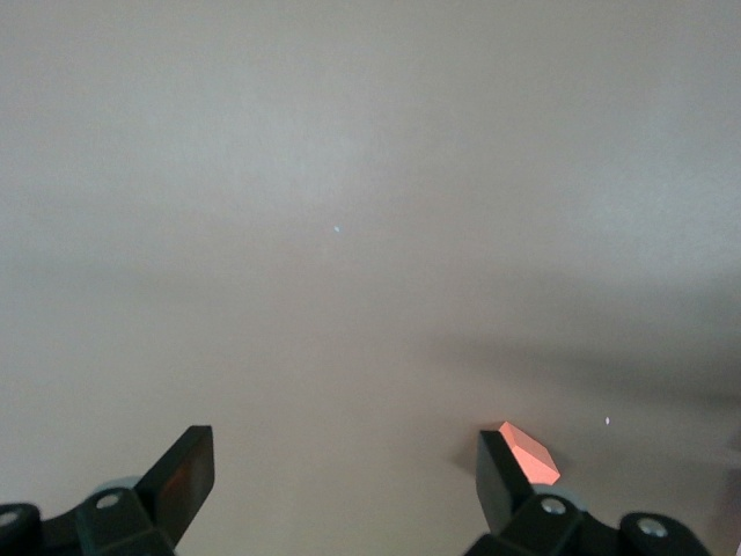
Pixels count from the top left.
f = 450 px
Find: distance between gripper tips and the orange block. Use cm. 40.1 centimeters
